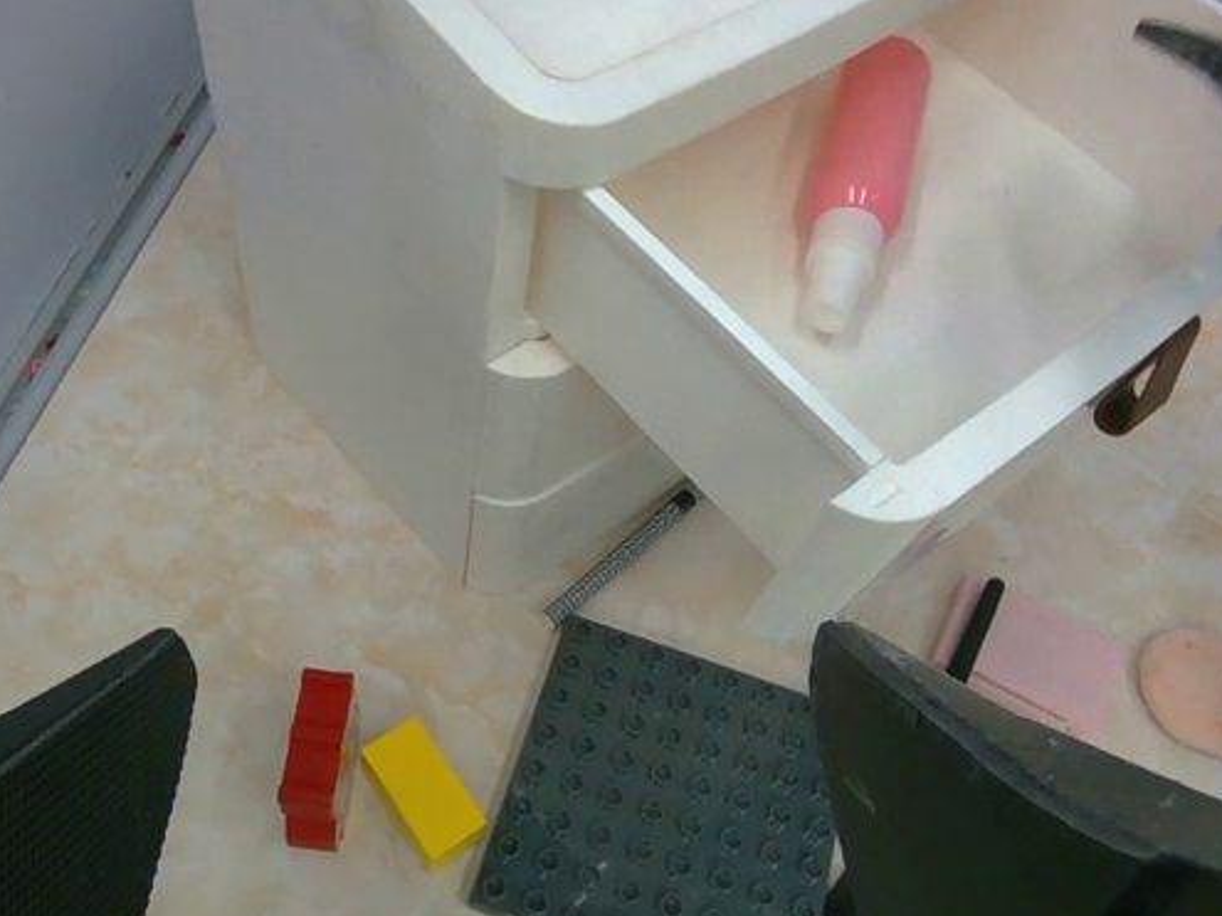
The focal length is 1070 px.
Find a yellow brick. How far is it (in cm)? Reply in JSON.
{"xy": [435, 808], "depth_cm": 39.5}
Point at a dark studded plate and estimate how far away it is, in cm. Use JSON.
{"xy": [662, 833], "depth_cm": 41.2}
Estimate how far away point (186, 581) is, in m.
0.462
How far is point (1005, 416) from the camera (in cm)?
25.4
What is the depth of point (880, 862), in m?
0.121
